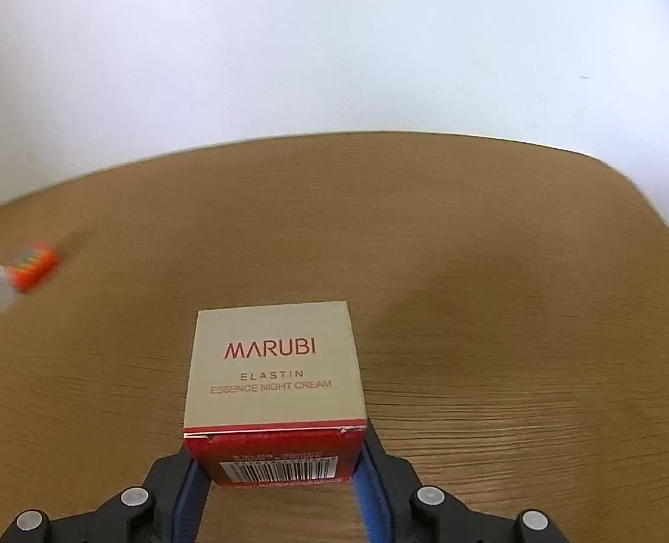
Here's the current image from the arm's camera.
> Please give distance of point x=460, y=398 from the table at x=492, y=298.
64 mm
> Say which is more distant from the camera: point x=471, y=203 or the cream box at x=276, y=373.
point x=471, y=203
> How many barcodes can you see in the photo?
There is one barcode.
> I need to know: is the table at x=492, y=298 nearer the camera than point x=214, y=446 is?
no
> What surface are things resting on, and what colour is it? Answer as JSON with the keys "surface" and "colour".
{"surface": "table", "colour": "brown"}
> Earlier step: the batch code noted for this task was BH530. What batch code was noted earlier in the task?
The batch code noted earlier was BH530.
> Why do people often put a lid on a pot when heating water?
A lid keeps the heat in, so the water boils sooner.
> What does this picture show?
A gripper is at a cream and red Marubi night cream box on a brown wooden-looking table, with a blurry orange object at the left edge.
